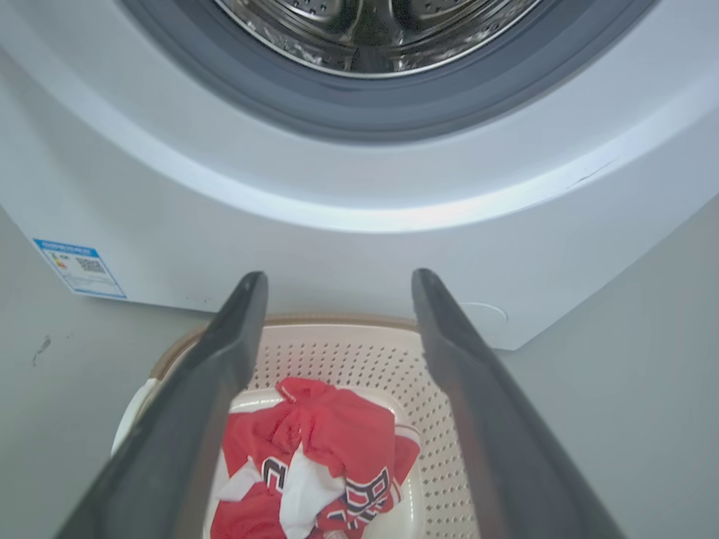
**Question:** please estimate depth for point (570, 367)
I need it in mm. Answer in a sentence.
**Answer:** Looking through the camera, point (570, 367) is about 574 mm away.

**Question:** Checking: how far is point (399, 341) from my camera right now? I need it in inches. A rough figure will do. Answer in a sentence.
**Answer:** From where the picture was taken, point (399, 341) is about 16 in away.

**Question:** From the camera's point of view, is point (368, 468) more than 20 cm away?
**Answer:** Yes.

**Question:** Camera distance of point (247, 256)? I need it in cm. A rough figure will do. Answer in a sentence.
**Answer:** The depth of point (247, 256) is 38 cm.

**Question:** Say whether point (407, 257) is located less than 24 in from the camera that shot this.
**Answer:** Yes.

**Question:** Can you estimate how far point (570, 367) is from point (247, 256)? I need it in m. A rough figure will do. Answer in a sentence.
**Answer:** Measured in 3D, the distance from point (247, 256) to point (570, 367) is 0.51 m.

